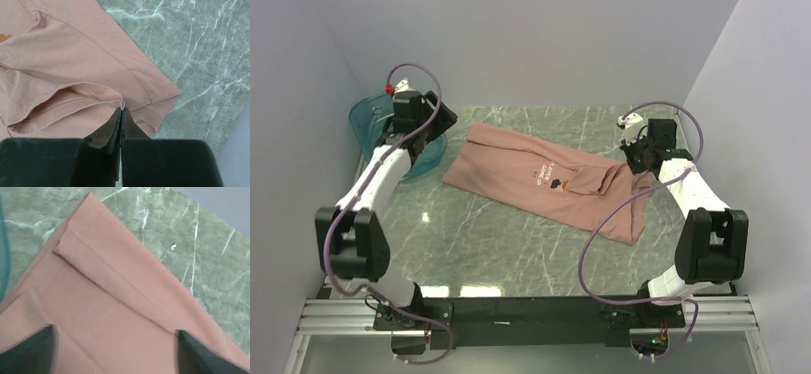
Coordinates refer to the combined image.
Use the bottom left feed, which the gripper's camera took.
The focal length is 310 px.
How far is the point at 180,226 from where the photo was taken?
472mm

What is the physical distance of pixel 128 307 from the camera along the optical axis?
40.0 centimetres

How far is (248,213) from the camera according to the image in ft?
1.650

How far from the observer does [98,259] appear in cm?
37.8

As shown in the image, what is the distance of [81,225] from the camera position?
369 mm

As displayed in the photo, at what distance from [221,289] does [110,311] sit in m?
0.218

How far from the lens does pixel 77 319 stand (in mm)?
359

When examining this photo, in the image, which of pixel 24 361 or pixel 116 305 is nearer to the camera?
pixel 24 361

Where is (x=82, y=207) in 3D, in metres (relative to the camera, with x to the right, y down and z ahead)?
(-0.050, -0.086, 0.369)

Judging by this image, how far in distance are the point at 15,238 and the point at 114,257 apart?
121 mm

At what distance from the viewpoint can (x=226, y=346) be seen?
481 mm

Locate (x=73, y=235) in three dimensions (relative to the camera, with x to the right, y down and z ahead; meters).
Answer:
(-0.060, -0.052, 0.361)

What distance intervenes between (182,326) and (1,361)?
365mm

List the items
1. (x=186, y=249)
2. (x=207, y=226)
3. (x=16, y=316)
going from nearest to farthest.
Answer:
(x=16, y=316), (x=186, y=249), (x=207, y=226)

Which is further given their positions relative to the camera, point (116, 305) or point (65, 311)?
point (116, 305)

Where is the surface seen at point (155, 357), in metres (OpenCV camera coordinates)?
(0.042, 0.106, 0.415)

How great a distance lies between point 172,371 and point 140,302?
112 mm

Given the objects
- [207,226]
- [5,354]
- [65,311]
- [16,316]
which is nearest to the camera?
[5,354]

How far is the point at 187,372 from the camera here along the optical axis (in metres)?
0.122

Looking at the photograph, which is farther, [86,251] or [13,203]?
[86,251]

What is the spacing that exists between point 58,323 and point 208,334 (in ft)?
0.771

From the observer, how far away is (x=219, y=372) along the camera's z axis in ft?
0.292

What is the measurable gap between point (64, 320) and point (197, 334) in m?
0.206
